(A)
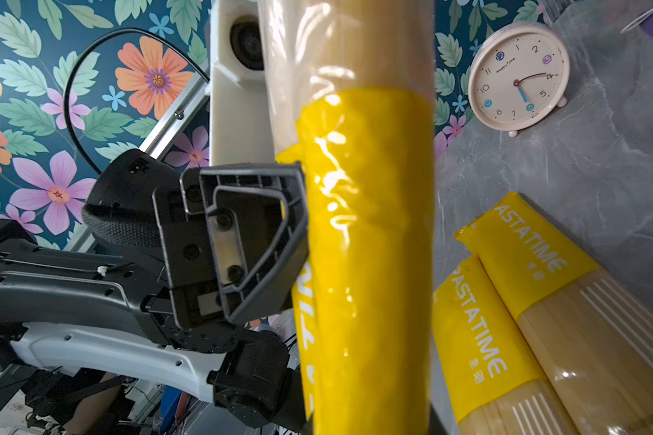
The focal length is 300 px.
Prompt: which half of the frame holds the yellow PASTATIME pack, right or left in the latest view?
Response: right

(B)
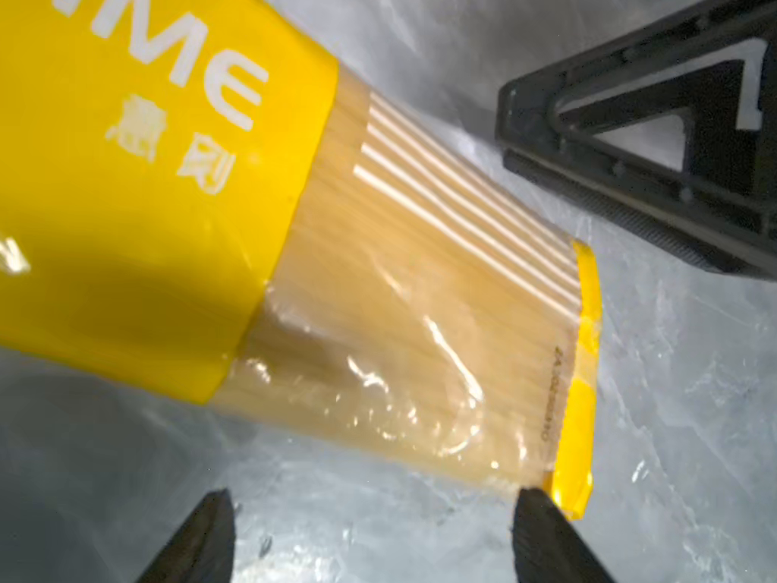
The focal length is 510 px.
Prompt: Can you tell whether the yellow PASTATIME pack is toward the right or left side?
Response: left

